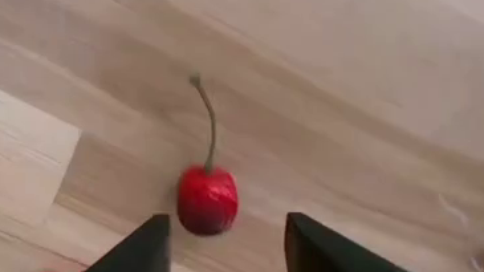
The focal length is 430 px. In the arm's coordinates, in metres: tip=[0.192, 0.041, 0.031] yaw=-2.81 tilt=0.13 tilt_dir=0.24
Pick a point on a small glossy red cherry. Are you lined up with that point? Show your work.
Small glossy red cherry: at (206, 199)
Going straight down, the gripper lands at: (239, 176)
Gap right in the picture ≈ -0.010 m
Gap up in the picture ≈ -0.004 m
Picture right, in the arm's axes = (cos(yaw), sin(yaw)) = (cos(-2.81), sin(-2.81)) = (-0.946, -0.326)
Picture up, in the arm's axes = (-sin(yaw), cos(yaw)) = (0.326, -0.946)
Move = gap right × picture right + gap up × picture up = -0.010 × (-0.946, -0.326) + (-0.004) × (0.326, -0.946) = (0.008, 0.007) m
Goal = tip + move = (0.192, 0.041) + (0.008, 0.007) = (0.200, 0.048) m
Distance to move = √(0.008² + 0.007²) = 0.011 m
Lined up (within 0.02 m)? 0.011 < 0.02, so yes
